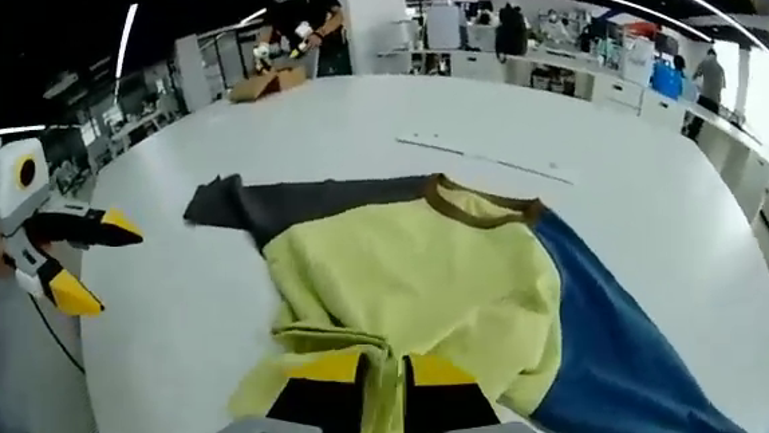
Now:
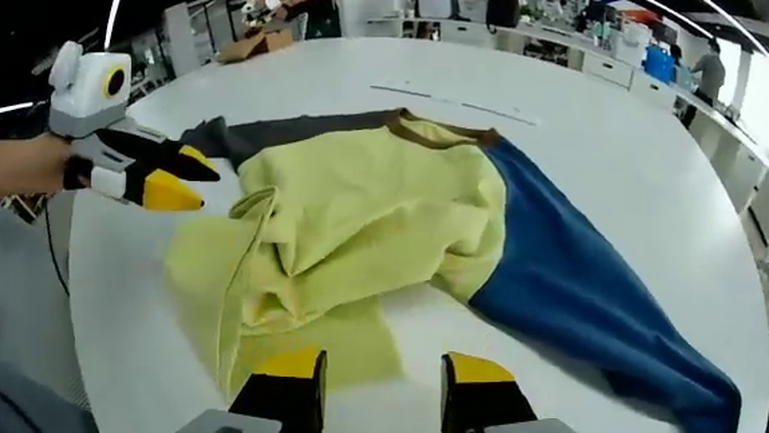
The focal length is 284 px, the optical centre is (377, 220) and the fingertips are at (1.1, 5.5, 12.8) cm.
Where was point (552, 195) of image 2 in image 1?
[602, 277]
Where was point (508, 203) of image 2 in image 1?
[562, 296]
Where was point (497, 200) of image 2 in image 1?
[553, 296]
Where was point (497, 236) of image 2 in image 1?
[556, 341]
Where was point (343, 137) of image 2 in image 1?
[379, 212]
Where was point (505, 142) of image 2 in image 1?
[551, 215]
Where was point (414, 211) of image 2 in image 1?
[477, 326]
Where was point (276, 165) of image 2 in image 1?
[309, 250]
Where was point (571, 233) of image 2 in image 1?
[622, 323]
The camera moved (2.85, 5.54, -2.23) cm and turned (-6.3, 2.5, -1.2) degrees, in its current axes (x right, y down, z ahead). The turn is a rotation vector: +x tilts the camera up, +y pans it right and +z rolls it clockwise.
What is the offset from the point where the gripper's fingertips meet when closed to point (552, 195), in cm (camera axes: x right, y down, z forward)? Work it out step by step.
Same point in image 1: (602, 277)
Lens distortion: too large to triangulate
Depth ≈ 22.2 cm
Right of the camera ≈ 15.9 cm
Down from the camera ≈ -2.4 cm
Offset = (right, down, depth) - fingertips = (15.9, -2.4, 22.2) - (1.1, 5.5, 12.8) = (14.8, -7.9, 9.4) cm
Between the fingers? no
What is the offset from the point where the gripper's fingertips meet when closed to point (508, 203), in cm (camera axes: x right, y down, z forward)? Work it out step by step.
Same point in image 1: (562, 296)
Lens distortion: too large to triangulate
Depth ≈ 21.5 cm
Right of the camera ≈ 10.7 cm
Down from the camera ≈ -1.5 cm
Offset = (right, down, depth) - fingertips = (10.7, -1.5, 21.5) - (1.1, 5.5, 12.8) = (9.6, -7.0, 8.7) cm
Between the fingers? no
